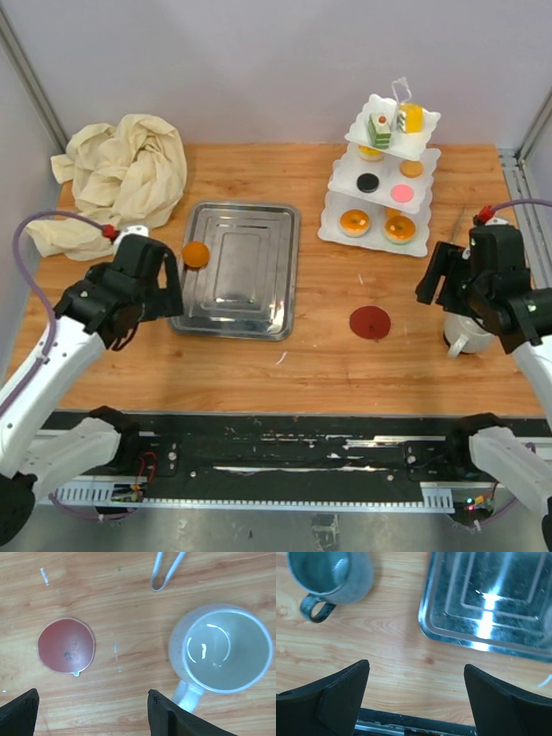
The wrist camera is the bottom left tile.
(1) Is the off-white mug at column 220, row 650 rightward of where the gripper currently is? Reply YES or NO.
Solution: YES.
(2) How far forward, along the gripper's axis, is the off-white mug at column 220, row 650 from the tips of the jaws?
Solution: 12.4 centimetres.
